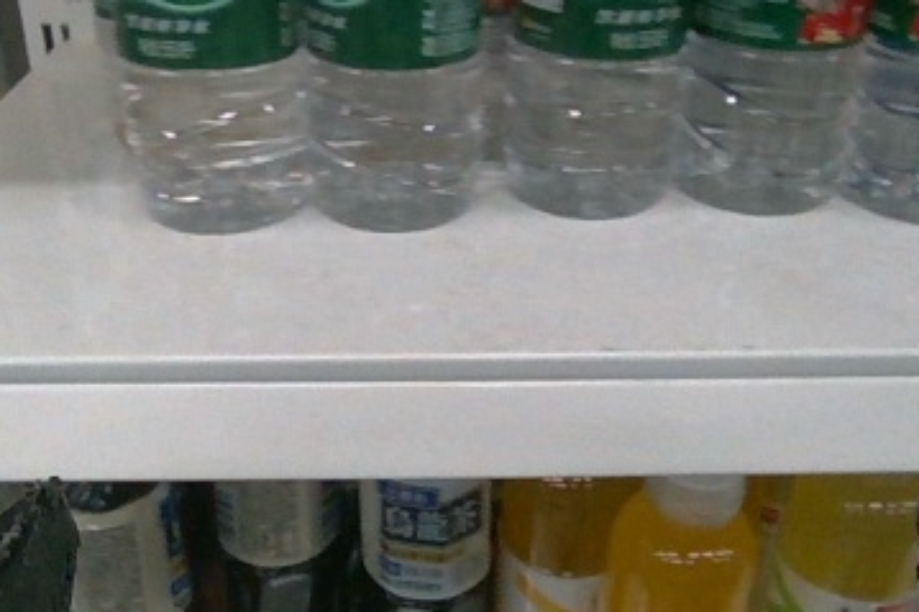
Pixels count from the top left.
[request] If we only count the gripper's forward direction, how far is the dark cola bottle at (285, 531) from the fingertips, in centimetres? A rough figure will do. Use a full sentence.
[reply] Projected onto the approach axis, the distance from the fingertips to the dark cola bottle at (285, 531) comes to 29 centimetres.
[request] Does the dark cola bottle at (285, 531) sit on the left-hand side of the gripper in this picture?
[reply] Yes
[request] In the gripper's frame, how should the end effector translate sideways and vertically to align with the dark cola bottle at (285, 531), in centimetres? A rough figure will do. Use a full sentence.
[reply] To center the dark cola bottle at (285, 531) on the tool axis, the gripper moves 6 centimetres to the left and 27 centimetres down.
